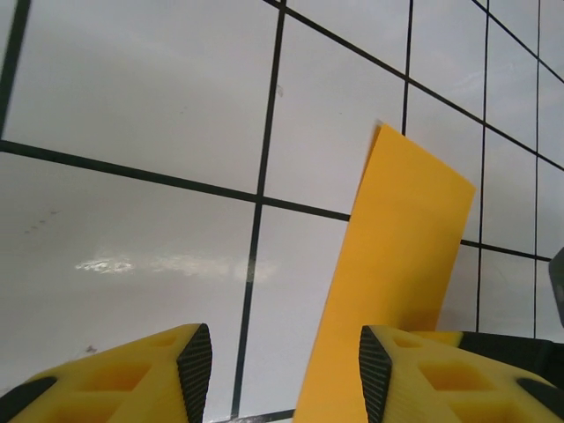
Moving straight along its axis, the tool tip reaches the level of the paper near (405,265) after 114 millimeters.
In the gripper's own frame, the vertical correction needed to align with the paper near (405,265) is 55 millimeters down.
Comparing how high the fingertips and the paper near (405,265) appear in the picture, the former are lower.
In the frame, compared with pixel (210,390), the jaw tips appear higher.
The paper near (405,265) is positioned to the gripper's right.
